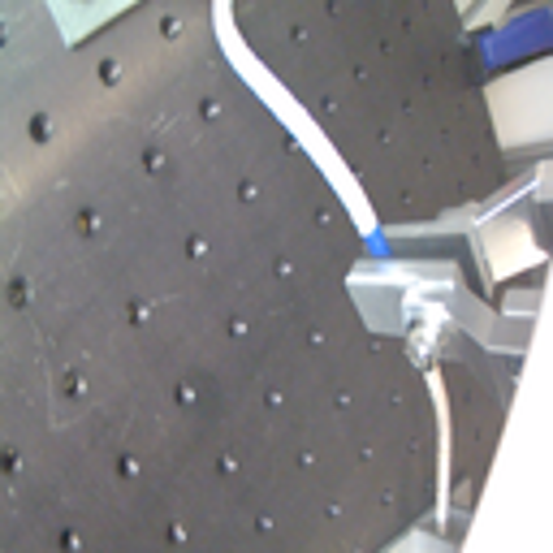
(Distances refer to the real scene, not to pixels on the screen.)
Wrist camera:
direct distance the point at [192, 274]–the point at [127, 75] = 0.050 meters
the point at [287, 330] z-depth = 0.162 meters
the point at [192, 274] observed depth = 0.140 meters
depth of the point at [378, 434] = 0.191 meters
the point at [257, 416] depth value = 0.153 meters
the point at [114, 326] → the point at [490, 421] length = 0.232 meters
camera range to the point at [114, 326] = 0.124 meters
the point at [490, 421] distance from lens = 0.257 meters
